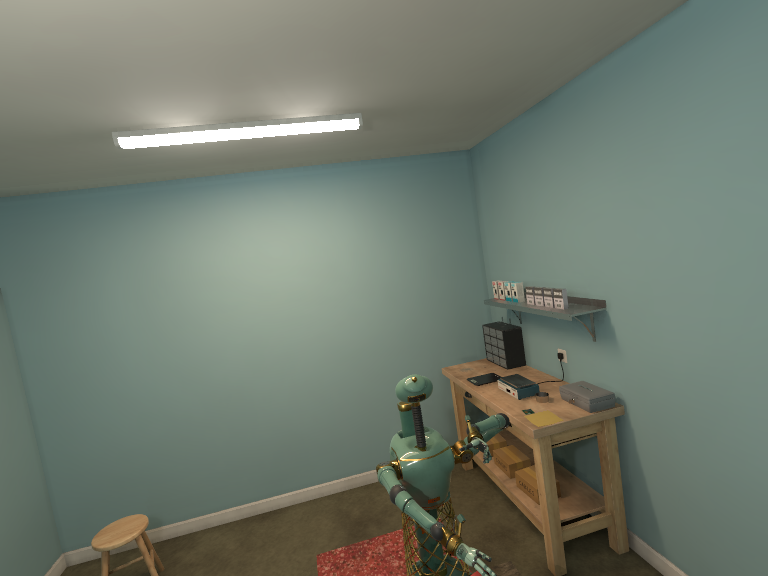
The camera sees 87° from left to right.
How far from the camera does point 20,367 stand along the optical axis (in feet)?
8.981

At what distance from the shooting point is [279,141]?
2.398 meters

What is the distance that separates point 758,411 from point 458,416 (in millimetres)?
1999

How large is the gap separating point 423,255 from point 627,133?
5.688 ft

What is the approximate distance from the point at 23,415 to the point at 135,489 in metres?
0.896

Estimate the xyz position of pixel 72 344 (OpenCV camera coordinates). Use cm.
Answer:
(-217.1, 39.4, 279.9)

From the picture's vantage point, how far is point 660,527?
2045 millimetres

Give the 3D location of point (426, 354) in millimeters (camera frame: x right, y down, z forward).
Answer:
(357, 558, 3370)

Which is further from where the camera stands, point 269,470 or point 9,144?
point 269,470

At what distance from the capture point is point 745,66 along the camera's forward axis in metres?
1.354

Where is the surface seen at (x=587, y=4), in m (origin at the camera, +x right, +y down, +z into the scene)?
(0.718, -1.000, 1.416)

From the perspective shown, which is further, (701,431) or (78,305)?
(78,305)

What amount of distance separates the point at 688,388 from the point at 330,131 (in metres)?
2.221

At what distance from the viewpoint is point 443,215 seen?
3.345 meters

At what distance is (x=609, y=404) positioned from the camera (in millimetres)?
2134

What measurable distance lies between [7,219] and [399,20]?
9.607ft

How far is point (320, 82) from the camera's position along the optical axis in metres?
1.704

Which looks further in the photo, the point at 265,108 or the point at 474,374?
the point at 474,374

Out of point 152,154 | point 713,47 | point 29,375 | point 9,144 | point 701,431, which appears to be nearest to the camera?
point 713,47

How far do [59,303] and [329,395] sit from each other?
2002 millimetres

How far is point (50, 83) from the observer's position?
4.569ft

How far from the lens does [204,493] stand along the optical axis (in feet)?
9.963

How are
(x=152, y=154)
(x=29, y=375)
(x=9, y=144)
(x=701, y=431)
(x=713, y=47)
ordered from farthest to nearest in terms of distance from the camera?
1. (x=29, y=375)
2. (x=152, y=154)
3. (x=9, y=144)
4. (x=701, y=431)
5. (x=713, y=47)
